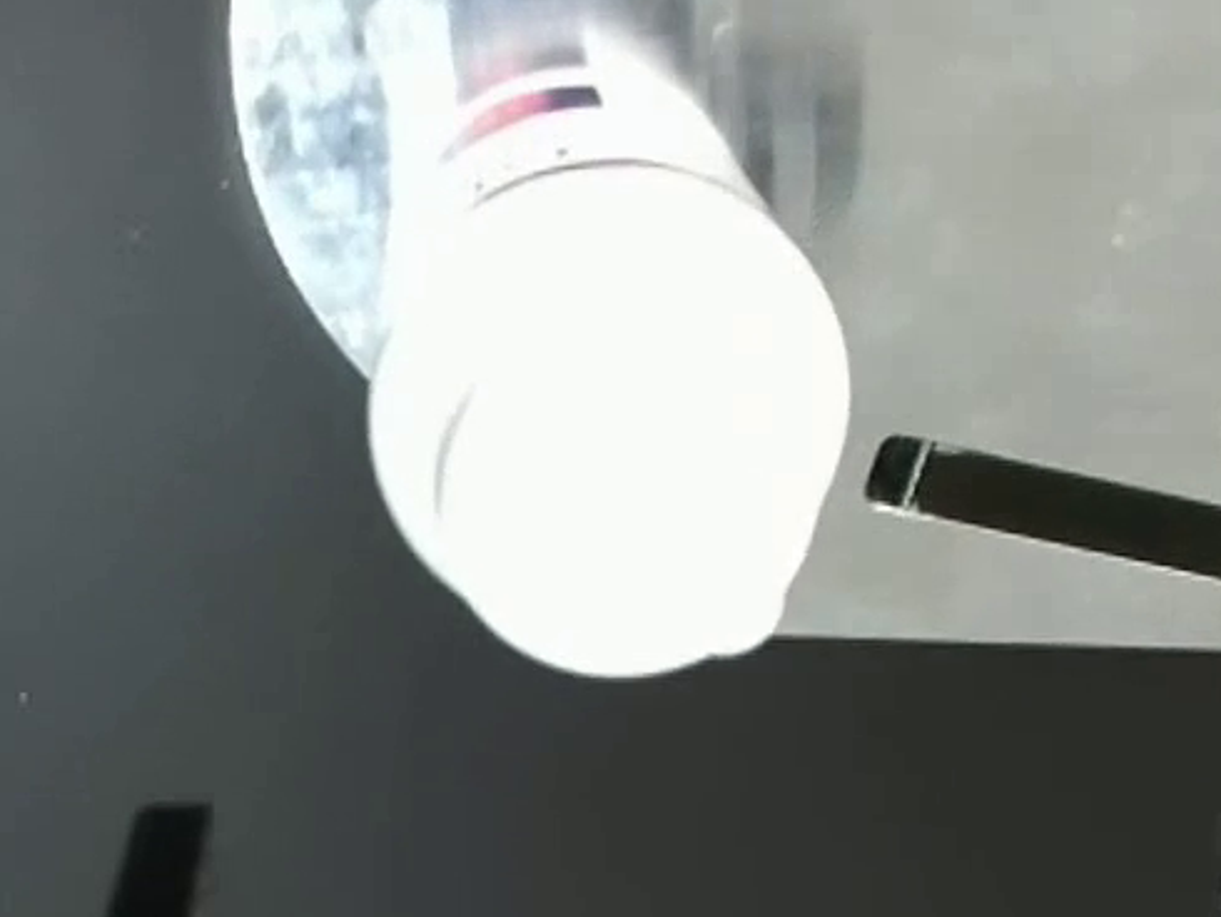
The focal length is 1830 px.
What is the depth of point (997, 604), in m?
0.301
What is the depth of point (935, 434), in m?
0.288
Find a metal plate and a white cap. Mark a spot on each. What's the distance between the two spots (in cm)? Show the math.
Metal plate: at (1095, 230), depth ≈ 27.3 cm
White cap: at (621, 442), depth ≈ 18.9 cm
Offset in the image plane ≈ 9.2 cm
Depth offset = 27.3 - 18.9 = 8.4 cm
Straight-line distance = √(offset in the image plane² + depth offset²) = √(9.2² + 8.4²) = 12.5 cm
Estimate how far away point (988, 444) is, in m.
0.289
